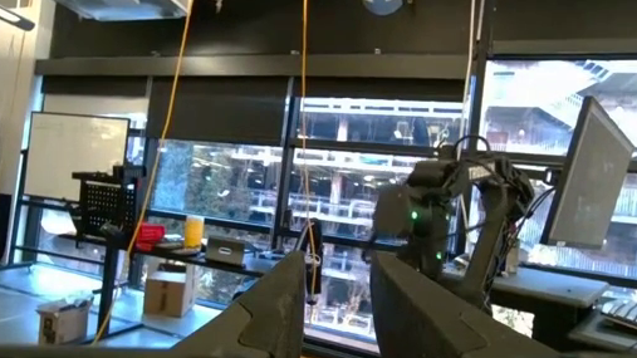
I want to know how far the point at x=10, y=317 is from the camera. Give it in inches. The camera is 103.7 in from the point at x=10, y=317.
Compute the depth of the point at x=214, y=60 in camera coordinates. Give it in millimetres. 3484 mm, roughly.
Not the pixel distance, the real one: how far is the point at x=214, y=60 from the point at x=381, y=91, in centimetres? Roughly 144.9 cm.
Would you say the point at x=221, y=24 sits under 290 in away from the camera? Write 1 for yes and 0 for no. 1
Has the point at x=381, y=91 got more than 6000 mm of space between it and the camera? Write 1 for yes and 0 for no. 0
